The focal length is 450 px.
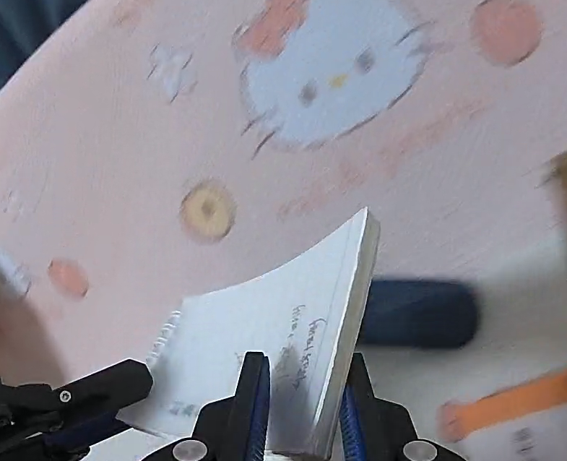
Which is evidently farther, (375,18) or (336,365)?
(375,18)

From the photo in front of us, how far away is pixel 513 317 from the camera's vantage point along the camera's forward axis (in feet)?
0.986

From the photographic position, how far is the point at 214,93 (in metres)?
0.406

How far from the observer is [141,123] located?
436 millimetres

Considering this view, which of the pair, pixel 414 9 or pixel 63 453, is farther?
pixel 414 9

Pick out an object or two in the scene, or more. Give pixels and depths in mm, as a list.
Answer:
- orange packet (526,420): 211 mm
- dark blue case (415,314): 332 mm

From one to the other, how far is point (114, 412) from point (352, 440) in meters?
0.125

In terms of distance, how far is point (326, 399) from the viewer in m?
0.108

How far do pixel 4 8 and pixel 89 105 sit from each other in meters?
0.197

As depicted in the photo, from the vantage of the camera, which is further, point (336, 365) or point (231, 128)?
point (231, 128)

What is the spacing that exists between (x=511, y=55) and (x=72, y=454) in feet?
1.355

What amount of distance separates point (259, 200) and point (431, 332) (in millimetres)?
203

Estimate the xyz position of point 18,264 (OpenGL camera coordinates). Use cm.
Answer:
(-38.2, -4.6, -55.6)

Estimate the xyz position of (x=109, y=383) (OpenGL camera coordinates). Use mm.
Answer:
(-70, -61, -161)

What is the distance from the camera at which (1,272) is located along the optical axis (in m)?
0.569

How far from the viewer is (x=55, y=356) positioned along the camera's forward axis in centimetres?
60.4

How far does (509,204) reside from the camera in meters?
0.350

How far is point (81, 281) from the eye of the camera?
1.763ft
